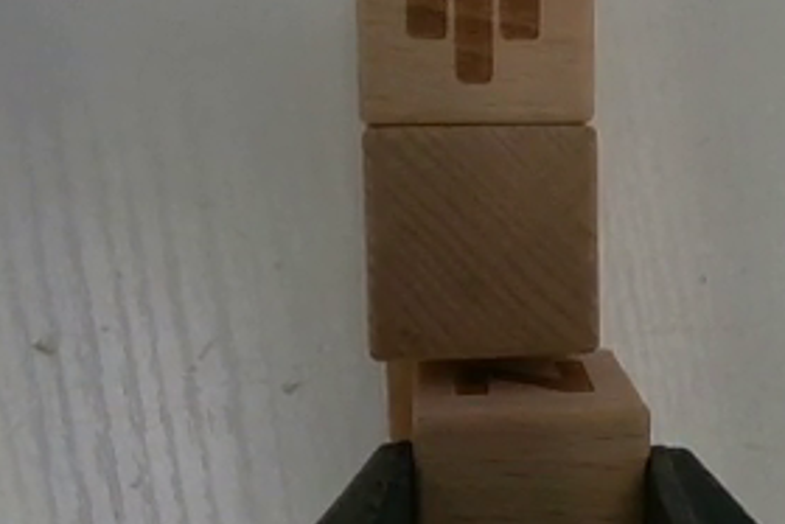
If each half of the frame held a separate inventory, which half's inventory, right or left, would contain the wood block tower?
right
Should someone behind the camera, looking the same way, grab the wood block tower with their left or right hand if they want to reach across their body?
left
